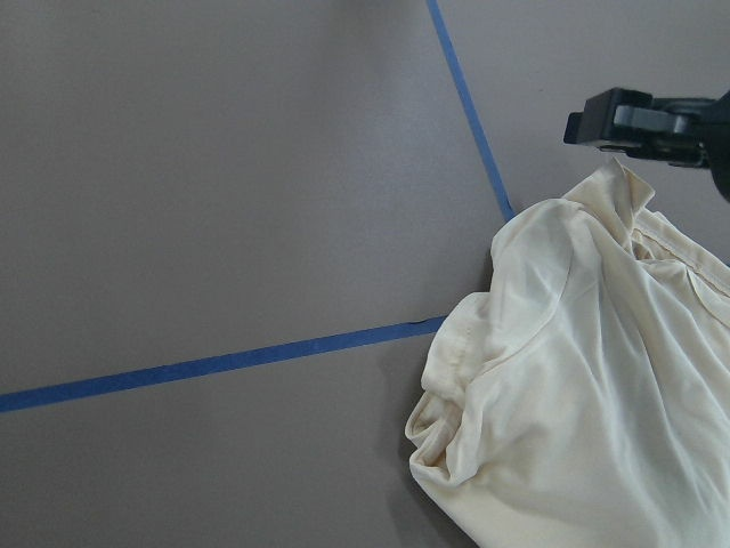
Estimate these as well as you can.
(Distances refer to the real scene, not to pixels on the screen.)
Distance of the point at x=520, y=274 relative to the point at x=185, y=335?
224 mm.
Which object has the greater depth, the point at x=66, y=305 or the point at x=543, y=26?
The point at x=543, y=26.
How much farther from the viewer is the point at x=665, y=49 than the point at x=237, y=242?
161 mm.
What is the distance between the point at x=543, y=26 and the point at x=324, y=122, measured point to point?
244 mm.
